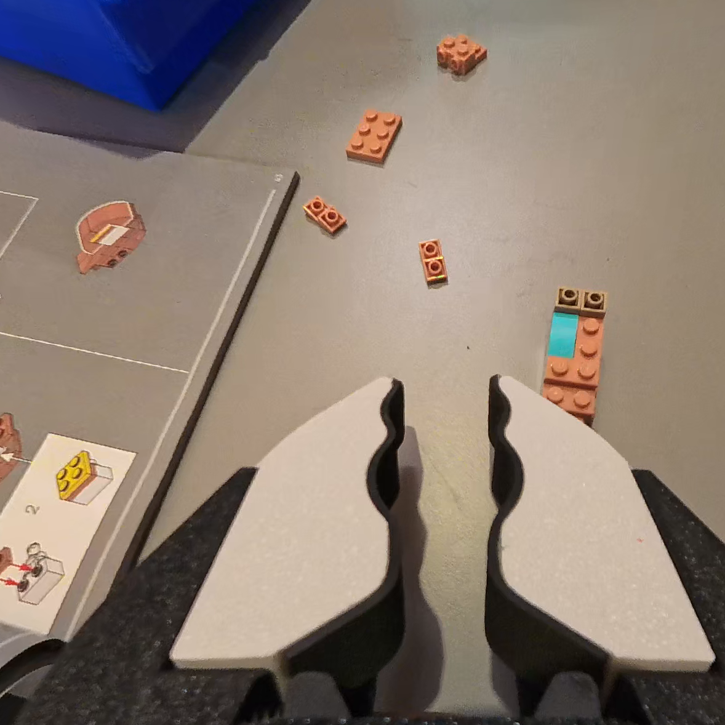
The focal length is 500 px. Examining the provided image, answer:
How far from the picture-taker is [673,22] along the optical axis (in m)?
0.224

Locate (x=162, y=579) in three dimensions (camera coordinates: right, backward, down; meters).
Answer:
(-0.028, -0.074, 0.032)

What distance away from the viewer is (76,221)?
0.749 ft

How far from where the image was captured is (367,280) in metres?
0.192

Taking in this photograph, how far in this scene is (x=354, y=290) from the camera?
191 mm

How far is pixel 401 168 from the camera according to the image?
21.4cm

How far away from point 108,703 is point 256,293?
0.507 ft

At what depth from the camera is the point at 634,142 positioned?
198 millimetres

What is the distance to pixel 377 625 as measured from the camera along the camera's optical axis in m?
0.067

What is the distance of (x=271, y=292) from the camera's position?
7.79 inches

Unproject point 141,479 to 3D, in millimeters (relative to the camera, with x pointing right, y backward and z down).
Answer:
(-68, -168, 39)

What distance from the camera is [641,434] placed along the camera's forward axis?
144mm

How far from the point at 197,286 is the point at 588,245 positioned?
0.479 ft

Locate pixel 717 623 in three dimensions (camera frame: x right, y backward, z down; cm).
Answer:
(4.7, -5.5, 3.5)
